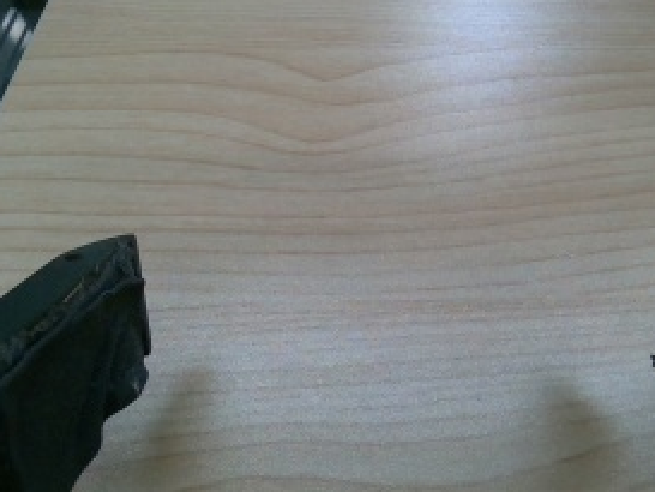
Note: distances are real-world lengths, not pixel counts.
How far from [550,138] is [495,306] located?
56 mm

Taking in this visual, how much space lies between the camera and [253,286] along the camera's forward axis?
11.6 cm

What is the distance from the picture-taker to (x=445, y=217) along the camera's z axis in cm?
12.6

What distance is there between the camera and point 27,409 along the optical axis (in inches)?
2.41

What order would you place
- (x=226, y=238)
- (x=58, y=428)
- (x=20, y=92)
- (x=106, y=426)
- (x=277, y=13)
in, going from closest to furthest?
(x=58, y=428), (x=106, y=426), (x=226, y=238), (x=20, y=92), (x=277, y=13)

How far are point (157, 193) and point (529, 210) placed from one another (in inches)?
3.63

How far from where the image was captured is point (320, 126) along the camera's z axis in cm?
14.2

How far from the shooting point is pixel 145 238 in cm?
12.2

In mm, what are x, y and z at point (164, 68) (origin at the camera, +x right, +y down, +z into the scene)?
(-48, -52, 153)

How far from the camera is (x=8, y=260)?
11.9 cm

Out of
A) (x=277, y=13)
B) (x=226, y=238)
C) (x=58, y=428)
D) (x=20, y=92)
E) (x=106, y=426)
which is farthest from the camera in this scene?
(x=277, y=13)

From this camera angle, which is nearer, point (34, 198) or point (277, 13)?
point (34, 198)

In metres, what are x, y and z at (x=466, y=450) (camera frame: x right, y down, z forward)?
(0.027, 0.039, 0.098)

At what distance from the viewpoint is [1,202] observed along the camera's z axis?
12.7 centimetres

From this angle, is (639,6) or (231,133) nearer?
(231,133)

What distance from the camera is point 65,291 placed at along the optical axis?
68 mm

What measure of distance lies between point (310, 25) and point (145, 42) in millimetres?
51

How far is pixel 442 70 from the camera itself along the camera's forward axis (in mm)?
154

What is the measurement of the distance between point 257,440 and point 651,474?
2.95 inches

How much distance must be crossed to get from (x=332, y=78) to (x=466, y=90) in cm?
3.9

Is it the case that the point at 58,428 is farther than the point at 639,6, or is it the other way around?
the point at 639,6

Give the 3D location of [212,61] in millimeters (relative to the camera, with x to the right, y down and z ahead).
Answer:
(-34, -55, 155)

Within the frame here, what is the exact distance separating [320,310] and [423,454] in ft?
0.117
